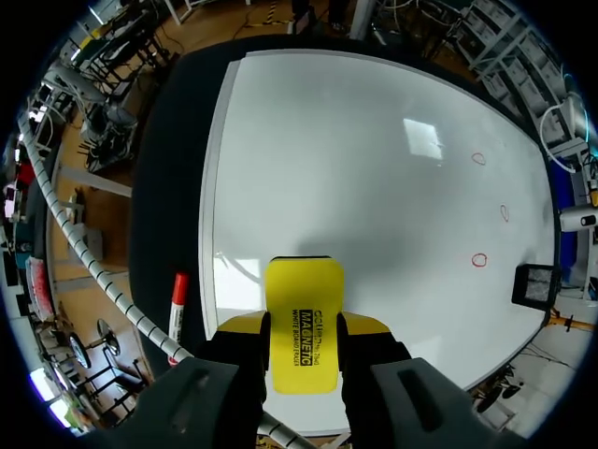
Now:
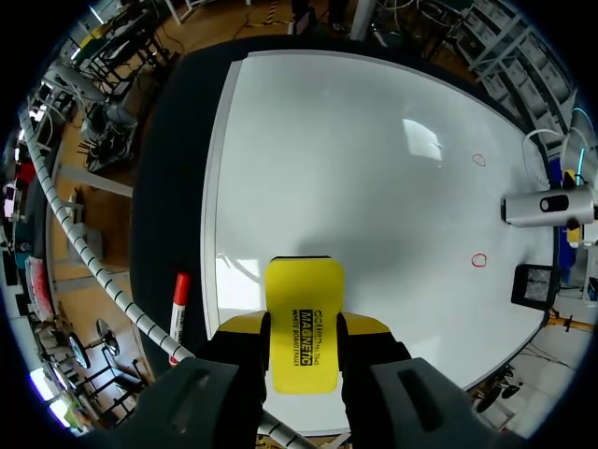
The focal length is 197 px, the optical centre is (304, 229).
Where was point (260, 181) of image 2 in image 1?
[259, 180]
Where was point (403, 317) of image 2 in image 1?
[402, 317]
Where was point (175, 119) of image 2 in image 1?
[174, 118]
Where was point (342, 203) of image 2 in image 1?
[341, 203]
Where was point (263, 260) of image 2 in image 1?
[262, 260]
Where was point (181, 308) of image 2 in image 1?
[180, 307]
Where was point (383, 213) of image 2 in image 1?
[383, 213]
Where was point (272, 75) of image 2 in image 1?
[271, 74]
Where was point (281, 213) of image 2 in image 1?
[280, 213]
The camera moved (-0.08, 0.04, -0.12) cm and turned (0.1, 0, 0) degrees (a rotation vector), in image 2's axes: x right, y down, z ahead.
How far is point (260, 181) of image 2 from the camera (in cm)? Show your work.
Same point in image 1: (259, 180)
Lens distortion: small
With the camera's turn undone = (259, 180) rotated by (-0.1, 0, 0) degrees = (259, 180)
Shift in x = 259 - 260 = -1 px, too small to triangulate
Estimated depth ~ 19.5 cm
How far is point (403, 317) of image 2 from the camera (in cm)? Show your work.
Same point in image 1: (402, 317)
Lens distortion: too large to triangulate
Estimated depth ~ 18.9 cm
